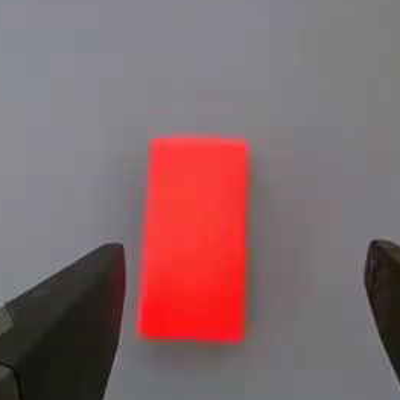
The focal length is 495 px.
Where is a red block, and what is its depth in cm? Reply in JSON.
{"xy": [195, 238], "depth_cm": 15.3}
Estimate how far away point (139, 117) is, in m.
0.179
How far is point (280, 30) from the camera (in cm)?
18.5
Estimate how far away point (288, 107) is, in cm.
17.8
